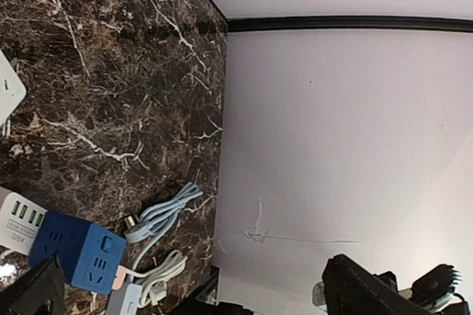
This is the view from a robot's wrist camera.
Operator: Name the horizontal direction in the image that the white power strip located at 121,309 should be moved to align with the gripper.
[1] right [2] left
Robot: [1] right
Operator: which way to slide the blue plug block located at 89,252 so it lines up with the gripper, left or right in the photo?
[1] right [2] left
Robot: [1] right
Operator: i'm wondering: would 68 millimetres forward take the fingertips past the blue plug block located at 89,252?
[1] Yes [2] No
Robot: [2] No
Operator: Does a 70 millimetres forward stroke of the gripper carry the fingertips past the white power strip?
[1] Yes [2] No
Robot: [2] No
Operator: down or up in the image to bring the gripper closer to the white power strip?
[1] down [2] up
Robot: [1] down
